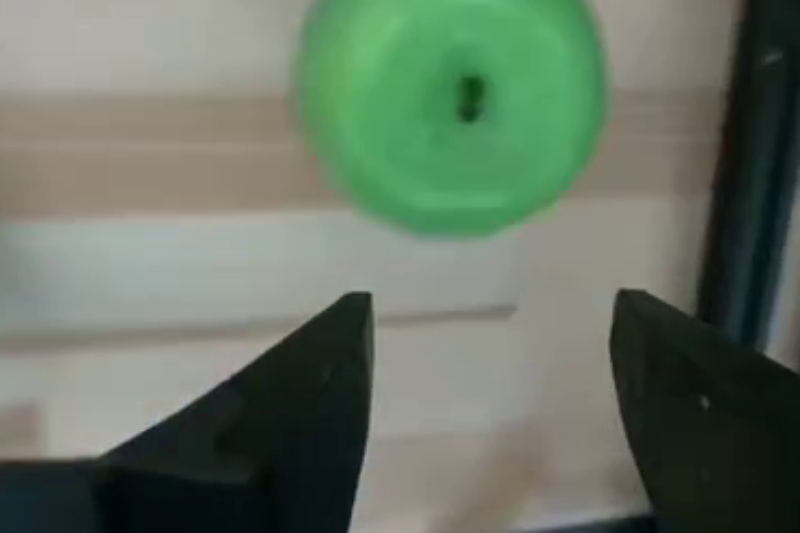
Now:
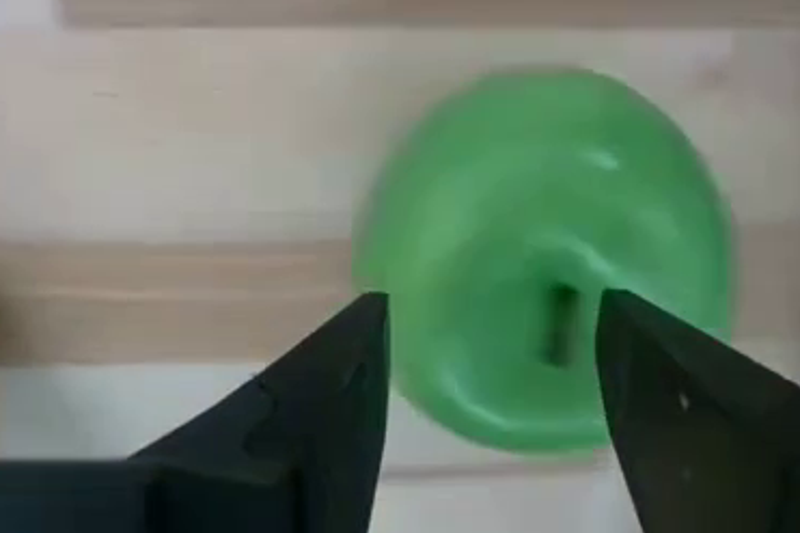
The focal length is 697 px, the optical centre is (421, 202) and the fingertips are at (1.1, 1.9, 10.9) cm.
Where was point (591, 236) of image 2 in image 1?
[496, 37]
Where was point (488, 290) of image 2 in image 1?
[413, 79]
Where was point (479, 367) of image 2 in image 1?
[407, 153]
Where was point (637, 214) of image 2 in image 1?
[532, 26]
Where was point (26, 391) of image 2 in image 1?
out of view
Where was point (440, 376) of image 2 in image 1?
[375, 172]
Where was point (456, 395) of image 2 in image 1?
[389, 188]
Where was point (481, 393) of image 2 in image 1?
[410, 174]
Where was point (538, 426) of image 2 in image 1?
[466, 203]
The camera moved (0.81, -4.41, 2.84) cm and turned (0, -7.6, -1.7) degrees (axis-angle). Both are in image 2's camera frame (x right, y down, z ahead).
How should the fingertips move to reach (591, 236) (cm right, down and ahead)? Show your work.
In image 1: (496, 37)
Lens distortion: small
Corrected for the turn = (496, 37) rotated by (0, 7.6, 1.7) degrees = (596, 37)
Shift in y = 37 - 236 = -199 px
Pixels from centre = 37 - 202 = -165 px
Depth = (focal length * move down - pixels from centre * move ahead) / shift = (697 * (-4.41) - (-165) * 2.84) / (-199) = (-3073.77 - (-468.6)) / (-199) = -2605.17 / (-199) = 13.1 cm
Right of the camera = (x - centre x) * depth / focal length = (591 - 421) * 13.1 / 697 = 3.2 cm
Down from the camera = (y - centre y) * depth / focal length = (236 - 202) * 13.1 / 697 = 0.6 cm
Offset = (right, down, depth) - fingertips = (3.2, 0.6, 13.1) - (1.1, 1.9, 10.9) = (2.1, -1.3, 2.2) cm
Would closing now pinch that exact spot? no
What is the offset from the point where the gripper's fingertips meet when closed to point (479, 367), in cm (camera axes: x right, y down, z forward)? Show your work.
In image 1: (407, 153)
Lens distortion: small
Corrected for the turn = (407, 153) rotated by (0, 7.6, 1.7) degrees = (501, 154)
Shift in y = 154 - 367 = -213 px
Pixels from centre = 154 - 202 = -48 px
Depth = (focal length * move down - pixels from centre * move ahead) / shift = (697 * (-4.41) - (-48) * 2.84) / (-213) = (-3073.77 - (-136.32)) / (-213) = -2937.45 / (-213) = 13.8 cm
Right of the camera = (x - centre x) * depth / focal length = (479 - 421) * 13.8 / 697 = 1.1 cm
Down from the camera = (y - centre y) * depth / focal length = (367 - 202) * 13.8 / 697 = 3.3 cm
Offset = (right, down, depth) - fingertips = (1.1, 3.3, 13.8) - (1.1, 1.9, 10.9) = (0.0, 1.4, 2.9) cm
Would closing now pinch that exact spot? no
